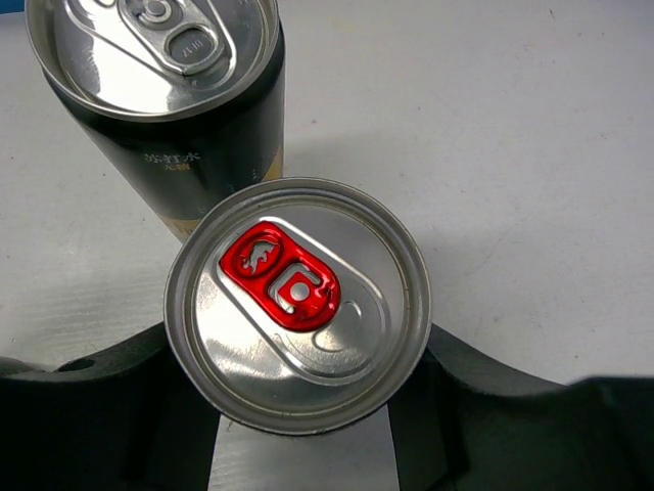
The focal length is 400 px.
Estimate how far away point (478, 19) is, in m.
0.312
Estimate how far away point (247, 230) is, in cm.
9.3
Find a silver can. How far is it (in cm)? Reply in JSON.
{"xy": [298, 299], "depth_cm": 8.6}
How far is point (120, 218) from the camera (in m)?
0.226
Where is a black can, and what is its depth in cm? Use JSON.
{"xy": [174, 84], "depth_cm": 8.5}
